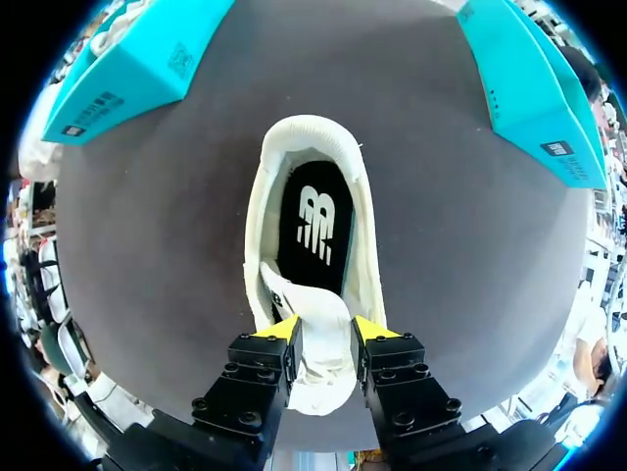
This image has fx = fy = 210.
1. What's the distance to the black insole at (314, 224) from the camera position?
About 6.2 inches
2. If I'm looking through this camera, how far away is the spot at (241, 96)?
About 6.8 inches
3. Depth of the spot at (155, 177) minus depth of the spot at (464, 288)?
About -1.6 inches
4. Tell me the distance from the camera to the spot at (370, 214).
About 4.3 inches
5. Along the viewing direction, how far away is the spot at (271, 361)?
About 2.9 inches
